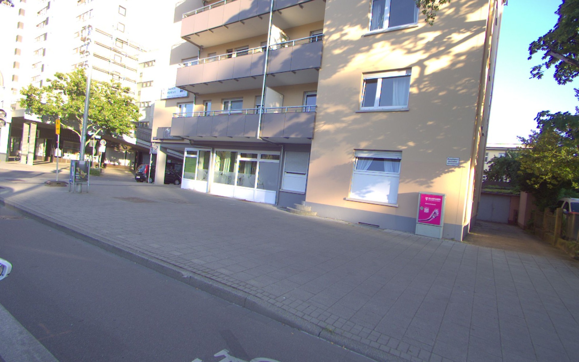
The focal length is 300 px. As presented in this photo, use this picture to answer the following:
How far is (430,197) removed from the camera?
9272mm

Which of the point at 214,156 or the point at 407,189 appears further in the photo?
the point at 214,156

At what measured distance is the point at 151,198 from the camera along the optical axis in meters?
12.8

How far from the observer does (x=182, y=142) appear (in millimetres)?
19081

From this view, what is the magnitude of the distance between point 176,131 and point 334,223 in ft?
36.5

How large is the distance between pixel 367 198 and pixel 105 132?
116ft

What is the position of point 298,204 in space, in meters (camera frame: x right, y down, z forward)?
(0.37, 0.69, 14.07)

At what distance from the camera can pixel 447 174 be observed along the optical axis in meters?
9.36

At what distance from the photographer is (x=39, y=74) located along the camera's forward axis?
62.5m

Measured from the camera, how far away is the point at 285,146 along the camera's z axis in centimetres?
1457

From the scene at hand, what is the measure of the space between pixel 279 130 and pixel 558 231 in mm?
11316

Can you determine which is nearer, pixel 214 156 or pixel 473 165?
pixel 473 165

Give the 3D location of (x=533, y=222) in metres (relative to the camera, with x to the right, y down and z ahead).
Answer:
(13.67, 1.80, 16.74)

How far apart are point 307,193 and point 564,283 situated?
30.7 feet

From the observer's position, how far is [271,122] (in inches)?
517

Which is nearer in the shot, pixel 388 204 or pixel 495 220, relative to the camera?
pixel 388 204

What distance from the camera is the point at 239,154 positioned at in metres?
16.6

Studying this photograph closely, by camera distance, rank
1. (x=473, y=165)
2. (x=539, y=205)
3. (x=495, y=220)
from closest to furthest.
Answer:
1. (x=473, y=165)
2. (x=539, y=205)
3. (x=495, y=220)

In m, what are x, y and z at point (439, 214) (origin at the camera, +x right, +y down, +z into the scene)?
(4.55, 0.75, 9.13)

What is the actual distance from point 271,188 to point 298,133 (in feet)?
12.9

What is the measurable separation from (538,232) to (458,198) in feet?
32.4

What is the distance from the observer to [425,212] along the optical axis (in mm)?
9346

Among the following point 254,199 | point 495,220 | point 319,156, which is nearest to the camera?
point 319,156
